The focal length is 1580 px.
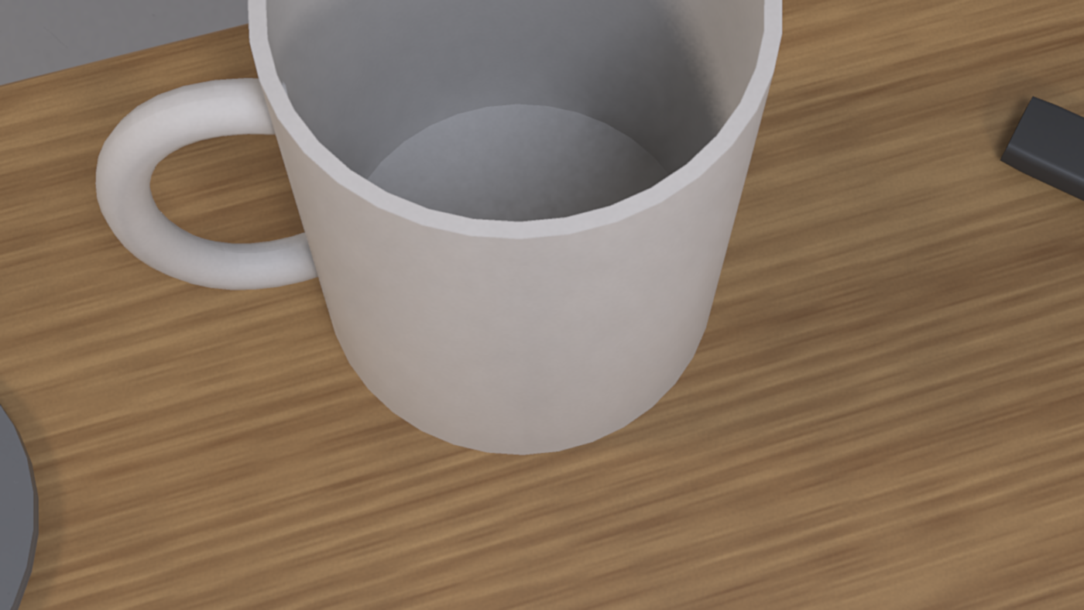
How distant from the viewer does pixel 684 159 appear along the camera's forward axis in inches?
14.16

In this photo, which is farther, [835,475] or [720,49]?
[835,475]

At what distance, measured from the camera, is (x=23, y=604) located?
33.7 cm

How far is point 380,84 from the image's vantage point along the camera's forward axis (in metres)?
0.35

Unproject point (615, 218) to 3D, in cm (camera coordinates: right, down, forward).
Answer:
(1.2, -1.4, 25.1)

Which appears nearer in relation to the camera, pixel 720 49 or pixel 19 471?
pixel 720 49

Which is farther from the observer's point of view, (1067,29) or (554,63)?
(1067,29)

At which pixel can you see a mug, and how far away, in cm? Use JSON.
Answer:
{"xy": [483, 149], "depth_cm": 37.7}

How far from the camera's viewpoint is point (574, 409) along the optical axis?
328mm

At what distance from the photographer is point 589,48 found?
13.91 inches

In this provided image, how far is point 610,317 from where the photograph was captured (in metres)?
0.29

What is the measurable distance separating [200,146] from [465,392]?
0.353ft

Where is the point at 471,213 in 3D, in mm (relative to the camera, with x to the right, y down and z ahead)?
(-17, -22, 370)

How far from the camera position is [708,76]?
1.055 feet

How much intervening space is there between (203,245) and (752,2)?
0.411 ft

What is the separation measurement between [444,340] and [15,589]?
11.5 centimetres

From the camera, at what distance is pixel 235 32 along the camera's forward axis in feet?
1.29
